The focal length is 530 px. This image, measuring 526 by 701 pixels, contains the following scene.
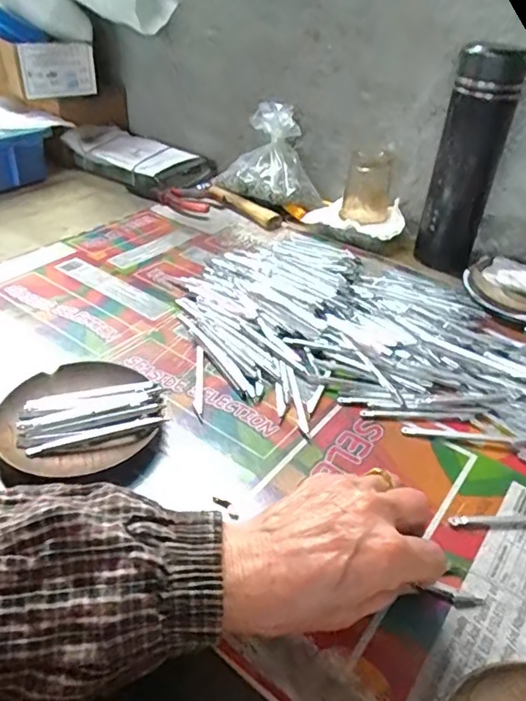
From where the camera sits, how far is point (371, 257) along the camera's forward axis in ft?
2.099

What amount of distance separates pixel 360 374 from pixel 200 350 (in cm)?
14.1

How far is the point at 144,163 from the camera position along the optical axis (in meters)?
0.750

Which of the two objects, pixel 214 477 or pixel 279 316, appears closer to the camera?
pixel 214 477

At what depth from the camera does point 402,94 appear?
0.607m

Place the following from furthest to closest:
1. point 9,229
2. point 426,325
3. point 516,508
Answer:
1. point 9,229
2. point 426,325
3. point 516,508

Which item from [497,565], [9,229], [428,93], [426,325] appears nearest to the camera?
[497,565]

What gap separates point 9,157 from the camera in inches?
27.75

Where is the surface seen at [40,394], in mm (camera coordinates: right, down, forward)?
(-166, 33, 399)

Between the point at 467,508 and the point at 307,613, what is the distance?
0.532ft

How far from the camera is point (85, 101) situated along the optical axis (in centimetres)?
80.4

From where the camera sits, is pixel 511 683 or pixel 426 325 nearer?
pixel 511 683

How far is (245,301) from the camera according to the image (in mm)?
511

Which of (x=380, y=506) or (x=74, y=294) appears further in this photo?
(x=74, y=294)

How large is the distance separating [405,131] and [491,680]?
55.8cm

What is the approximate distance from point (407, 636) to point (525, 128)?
51.8 centimetres

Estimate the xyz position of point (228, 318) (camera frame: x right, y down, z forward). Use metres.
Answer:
(-0.033, -0.031, 0.502)

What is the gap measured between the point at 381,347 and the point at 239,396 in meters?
0.131

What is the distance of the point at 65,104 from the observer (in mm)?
787

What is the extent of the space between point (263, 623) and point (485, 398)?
10.78 inches

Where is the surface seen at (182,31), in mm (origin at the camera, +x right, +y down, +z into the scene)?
(-112, -443, 741)

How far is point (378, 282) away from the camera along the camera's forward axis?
0.551 metres

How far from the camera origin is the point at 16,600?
0.723ft
